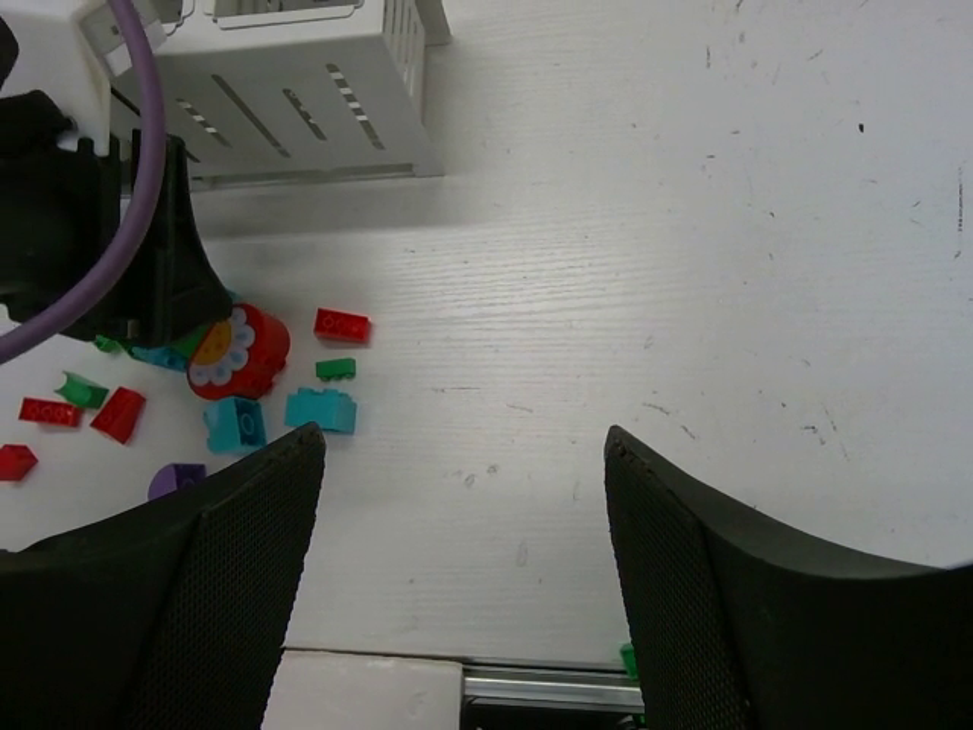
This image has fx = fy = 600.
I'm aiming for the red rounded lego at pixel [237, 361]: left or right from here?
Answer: Left.
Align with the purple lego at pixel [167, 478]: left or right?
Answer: Left.
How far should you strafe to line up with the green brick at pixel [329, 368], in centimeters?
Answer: Left: 9.5 cm.
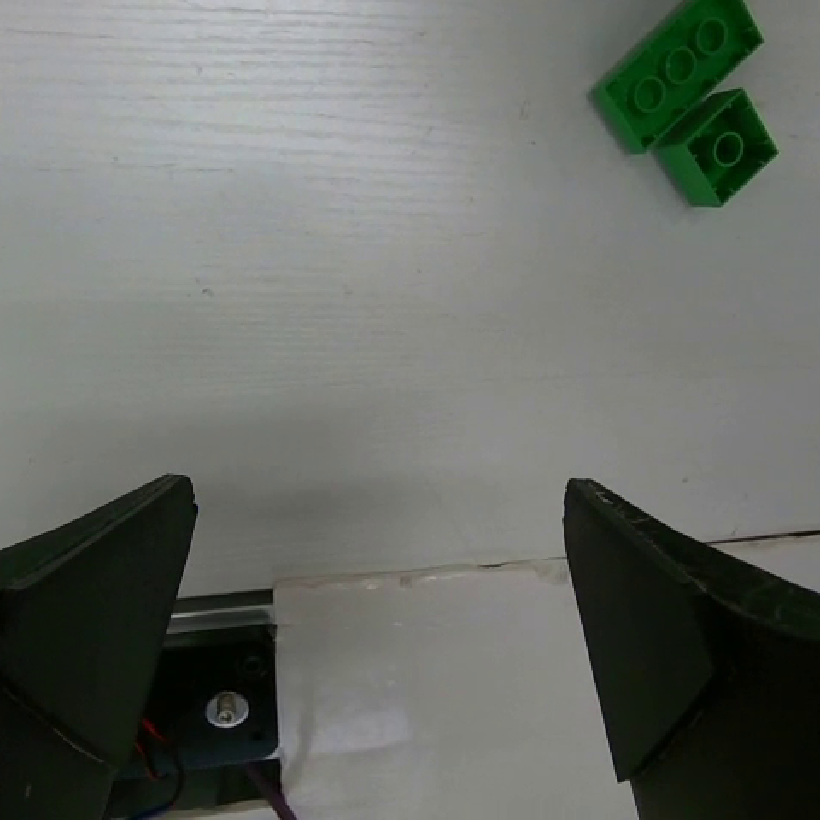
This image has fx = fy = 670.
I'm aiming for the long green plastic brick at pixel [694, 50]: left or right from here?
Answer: Right.
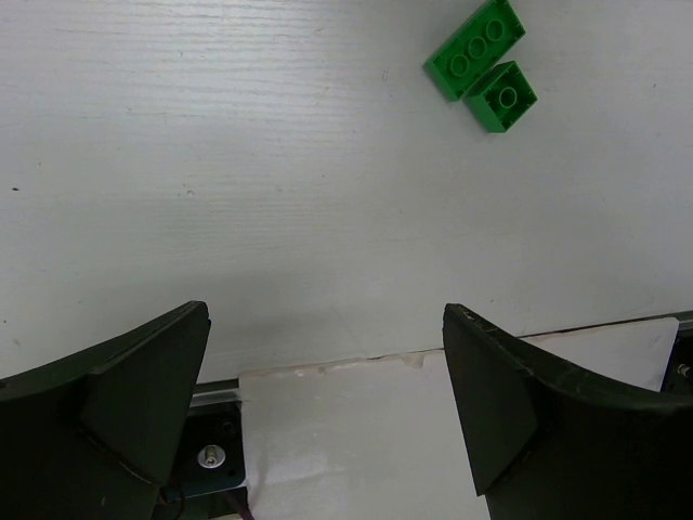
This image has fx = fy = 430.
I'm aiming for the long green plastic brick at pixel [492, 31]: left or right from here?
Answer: Right.
